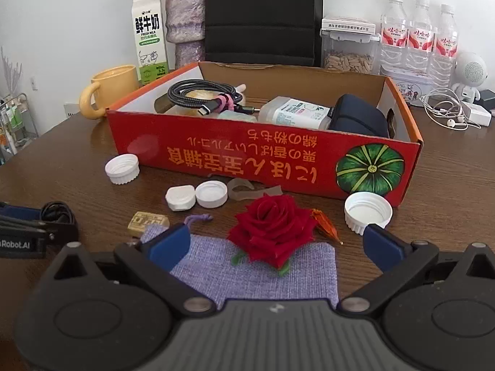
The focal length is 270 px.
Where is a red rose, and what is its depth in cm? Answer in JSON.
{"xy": [274, 230], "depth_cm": 17.1}
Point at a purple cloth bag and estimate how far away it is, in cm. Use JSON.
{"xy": [256, 266], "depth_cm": 17.8}
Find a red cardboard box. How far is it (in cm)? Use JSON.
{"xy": [263, 155], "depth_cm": 23.6}
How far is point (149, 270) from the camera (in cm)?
6.8
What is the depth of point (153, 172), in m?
0.279
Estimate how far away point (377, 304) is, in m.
0.055
